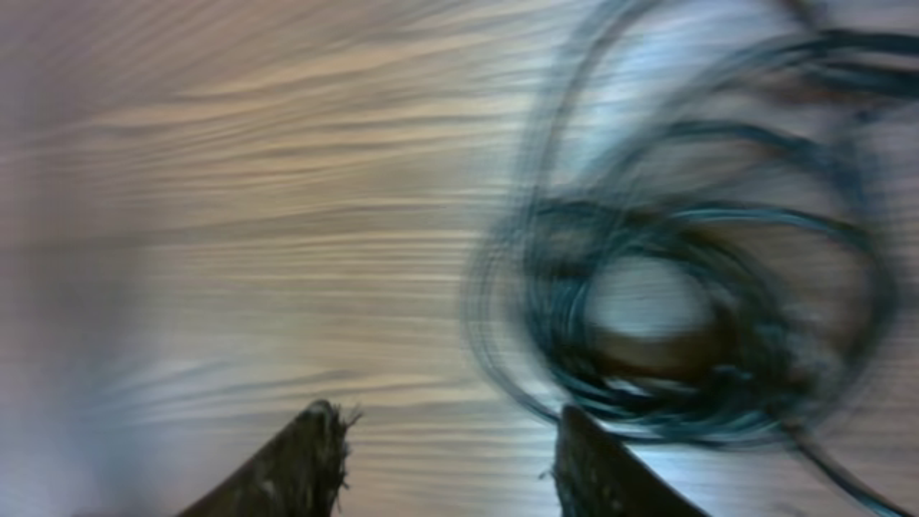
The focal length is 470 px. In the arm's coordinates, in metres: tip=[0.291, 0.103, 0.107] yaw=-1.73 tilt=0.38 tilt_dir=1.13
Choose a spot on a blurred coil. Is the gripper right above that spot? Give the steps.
Blurred coil: pixel (688, 310)
Spot straight below the gripper: (556, 256)
Offset right in the picture ~ 0.054 m
Offset up in the picture ~ -0.016 m
Picture right, in the arm's axes = (cos(yaw), sin(yaw)) = (cos(-1.73), sin(-1.73)) = (-0.159, -0.987)
Picture up, in the arm's axes = (-sin(yaw), cos(yaw)) = (0.987, -0.159)
Move = offset right * picture right + offset up * picture up = 0.054 * (-0.159, -0.987) + (-0.016) * (0.987, -0.159) = (-0.024, -0.051) m
New position = tip + move = (0.291, 0.103) + (-0.024, -0.051) = (0.267, 0.052) m
Distance to move = sqrt((-0.024)**2 + (-0.051)**2) = 0.056 m
Lined up (within 0.02 m)? 0.056 >= 0.02, so no
